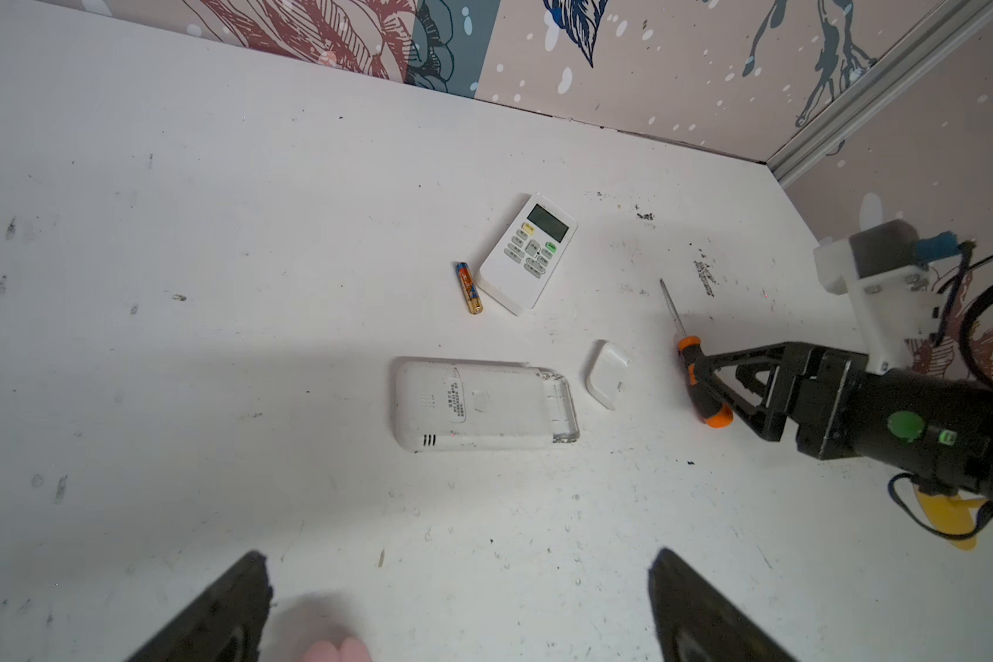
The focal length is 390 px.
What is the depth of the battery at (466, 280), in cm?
31.8
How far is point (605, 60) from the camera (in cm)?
48.9
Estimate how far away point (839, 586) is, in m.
0.314
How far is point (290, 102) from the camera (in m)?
0.353
